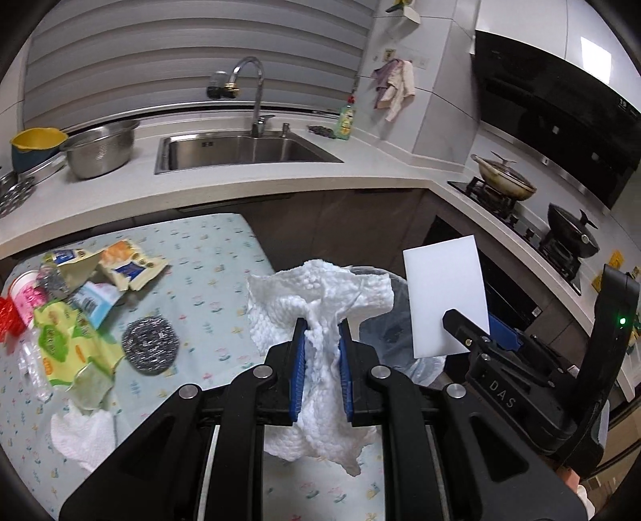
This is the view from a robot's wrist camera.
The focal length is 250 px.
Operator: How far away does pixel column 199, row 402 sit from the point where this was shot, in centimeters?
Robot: 6 cm
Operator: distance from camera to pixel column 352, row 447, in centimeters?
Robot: 10 cm
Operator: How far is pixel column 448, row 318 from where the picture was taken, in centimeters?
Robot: 18 cm
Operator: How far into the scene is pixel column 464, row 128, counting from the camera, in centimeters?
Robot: 103 cm
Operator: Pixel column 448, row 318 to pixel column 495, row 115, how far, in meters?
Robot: 1.40 m
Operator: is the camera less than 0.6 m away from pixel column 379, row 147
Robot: Nope
